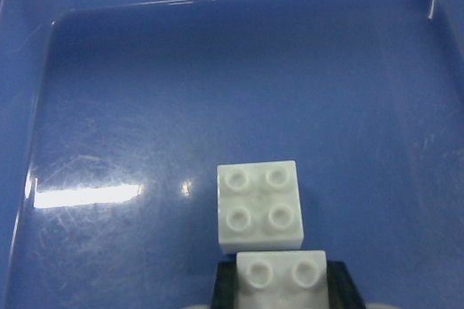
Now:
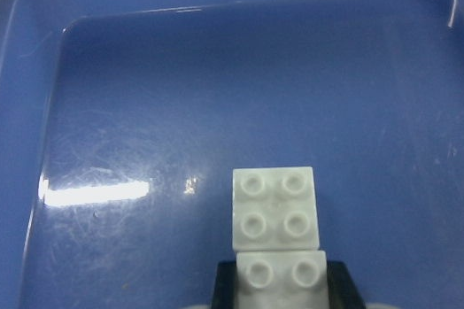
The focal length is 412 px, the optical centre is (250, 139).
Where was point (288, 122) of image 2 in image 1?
[271, 111]
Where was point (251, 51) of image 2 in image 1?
[236, 43]
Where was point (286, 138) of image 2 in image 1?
[270, 126]
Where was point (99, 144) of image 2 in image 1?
[87, 133]
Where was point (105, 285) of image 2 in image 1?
[92, 268]
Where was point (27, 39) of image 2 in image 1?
[16, 31]
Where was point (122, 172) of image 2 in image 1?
[109, 159]
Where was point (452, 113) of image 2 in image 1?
[431, 101]
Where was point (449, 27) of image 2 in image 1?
[429, 18]
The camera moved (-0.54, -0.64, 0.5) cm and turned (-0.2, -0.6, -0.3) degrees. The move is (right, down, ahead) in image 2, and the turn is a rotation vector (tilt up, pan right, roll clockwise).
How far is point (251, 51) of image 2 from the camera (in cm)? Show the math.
Match in image 1: (236, 43)
Lens distortion: small
Corrected for the turn = (236, 43) rotated by (0.2, 0.6, 0.3) degrees = (241, 41)
Parallax in x = 241 - 251 = -10 px
Pixels from centre = 241 - 250 = -9 px
Depth = (focal length * move right - pixels from centre * move ahead) / parallax = (412 * (-0.54) - (-9) * 0.5) / (-10) = (-222.48 - (-4.5)) / (-10) = -217.98 / (-10) = 21.8 cm
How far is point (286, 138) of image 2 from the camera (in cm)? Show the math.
Match in image 1: (270, 126)
Lens distortion: small
Corrected for the turn = (270, 126) rotated by (0.2, 0.6, 0.3) degrees = (274, 125)
Parallax in y = 125 - 138 = -13 px
Pixels from centre = 125 - 139 = -14 px
Depth = (focal length * move down - pixels from centre * move ahead) / parallax = (412 * (-0.64) - (-14) * 0.5) / (-13) = (-263.68 - (-7)) / (-13) = -256.68 / (-13) = 19.7 cm
